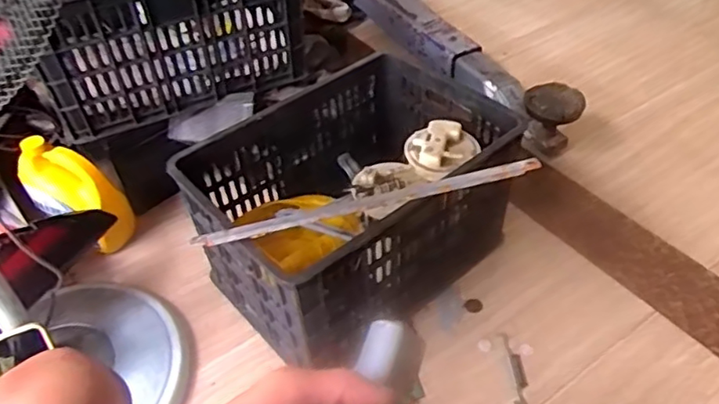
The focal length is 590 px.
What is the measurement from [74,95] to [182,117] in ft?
0.622

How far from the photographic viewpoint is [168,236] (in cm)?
115.7

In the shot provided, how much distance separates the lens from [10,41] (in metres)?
0.528

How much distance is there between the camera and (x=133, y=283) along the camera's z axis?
1.091m

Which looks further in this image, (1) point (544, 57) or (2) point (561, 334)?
(1) point (544, 57)

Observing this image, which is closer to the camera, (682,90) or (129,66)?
(129,66)

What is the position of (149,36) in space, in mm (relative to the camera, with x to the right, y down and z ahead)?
(-346, -274, 972)

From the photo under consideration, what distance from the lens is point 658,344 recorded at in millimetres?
933

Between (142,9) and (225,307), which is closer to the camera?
(142,9)

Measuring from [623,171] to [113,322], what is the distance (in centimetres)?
103.5

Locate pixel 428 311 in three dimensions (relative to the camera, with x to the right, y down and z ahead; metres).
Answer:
(0.118, 0.188, 1.010)

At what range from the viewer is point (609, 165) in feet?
4.144

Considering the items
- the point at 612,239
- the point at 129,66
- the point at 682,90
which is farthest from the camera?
the point at 682,90

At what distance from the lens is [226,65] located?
1.093m

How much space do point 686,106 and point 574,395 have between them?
0.831m

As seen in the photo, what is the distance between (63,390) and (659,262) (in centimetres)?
98.8

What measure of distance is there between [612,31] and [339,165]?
101.1cm

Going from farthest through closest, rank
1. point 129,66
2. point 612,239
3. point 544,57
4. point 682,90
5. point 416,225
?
point 544,57, point 682,90, point 612,239, point 129,66, point 416,225

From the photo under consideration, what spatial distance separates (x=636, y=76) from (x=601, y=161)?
1.199 ft

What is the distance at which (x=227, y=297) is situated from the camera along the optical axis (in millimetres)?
1049

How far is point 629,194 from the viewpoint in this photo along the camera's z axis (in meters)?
1.204

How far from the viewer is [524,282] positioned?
104.6cm

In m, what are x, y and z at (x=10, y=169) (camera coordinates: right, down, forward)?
(-0.679, -0.063, 1.144)
